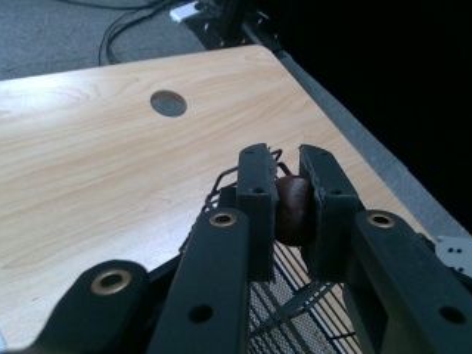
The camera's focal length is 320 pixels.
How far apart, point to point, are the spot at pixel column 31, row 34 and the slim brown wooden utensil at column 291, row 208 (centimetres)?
154.4 centimetres
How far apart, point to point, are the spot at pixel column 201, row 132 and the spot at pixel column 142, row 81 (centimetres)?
11.0 centimetres
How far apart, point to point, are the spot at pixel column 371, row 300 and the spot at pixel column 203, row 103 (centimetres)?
42.5 centimetres
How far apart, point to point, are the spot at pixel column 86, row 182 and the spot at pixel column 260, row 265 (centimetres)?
31.2 centimetres
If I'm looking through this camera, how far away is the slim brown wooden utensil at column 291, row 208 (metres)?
0.093 metres
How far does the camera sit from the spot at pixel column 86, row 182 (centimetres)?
35.2 centimetres
